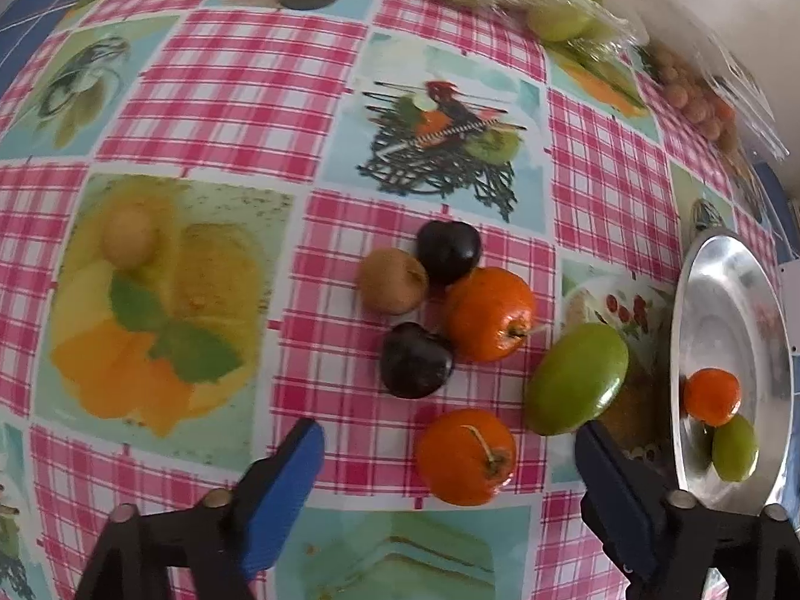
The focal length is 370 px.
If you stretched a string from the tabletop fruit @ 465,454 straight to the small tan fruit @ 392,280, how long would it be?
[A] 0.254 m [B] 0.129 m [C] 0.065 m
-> [C] 0.065 m
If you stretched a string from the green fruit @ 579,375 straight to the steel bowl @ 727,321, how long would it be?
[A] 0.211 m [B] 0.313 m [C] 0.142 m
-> [A] 0.211 m
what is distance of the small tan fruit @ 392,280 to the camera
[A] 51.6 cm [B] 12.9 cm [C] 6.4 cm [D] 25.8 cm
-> [B] 12.9 cm
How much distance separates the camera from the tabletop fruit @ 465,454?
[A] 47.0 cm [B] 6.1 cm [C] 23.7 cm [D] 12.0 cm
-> [D] 12.0 cm
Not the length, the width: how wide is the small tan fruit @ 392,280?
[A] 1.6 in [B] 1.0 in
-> [B] 1.0 in
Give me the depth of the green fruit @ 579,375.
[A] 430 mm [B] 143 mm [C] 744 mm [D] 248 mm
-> [B] 143 mm
